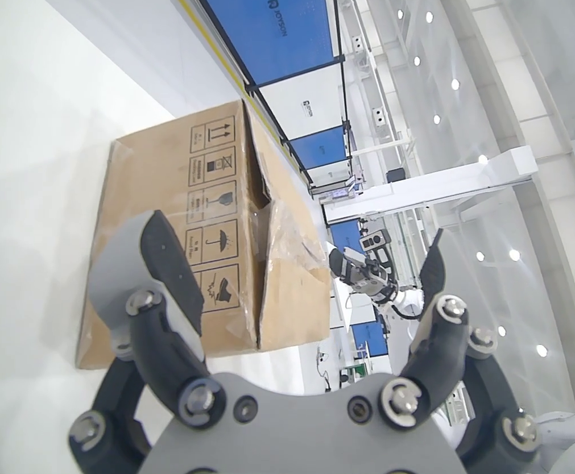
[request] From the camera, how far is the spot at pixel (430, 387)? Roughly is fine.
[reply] Its depth is about 7 centimetres.
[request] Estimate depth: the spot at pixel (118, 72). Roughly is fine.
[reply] It's roughly 33 centimetres from the lens.
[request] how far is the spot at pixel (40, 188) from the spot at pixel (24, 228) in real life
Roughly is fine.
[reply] roughly 4 centimetres
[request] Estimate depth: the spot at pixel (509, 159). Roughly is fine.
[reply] It's about 403 centimetres away.
